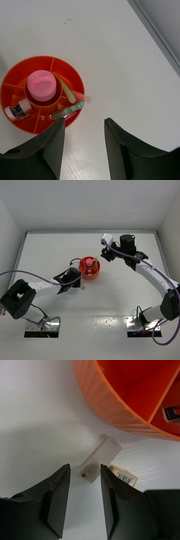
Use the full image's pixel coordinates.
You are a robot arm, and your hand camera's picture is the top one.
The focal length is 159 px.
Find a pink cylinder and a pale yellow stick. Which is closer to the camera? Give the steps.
Pink cylinder: pixel (41, 85), depth ≈ 22.7 cm
Pale yellow stick: pixel (67, 91), depth ≈ 28.8 cm
Depths: 22.7 < 28.8
Closer to the camera: pink cylinder
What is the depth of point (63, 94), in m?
0.301
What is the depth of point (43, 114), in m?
0.305
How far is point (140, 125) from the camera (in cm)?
41.0
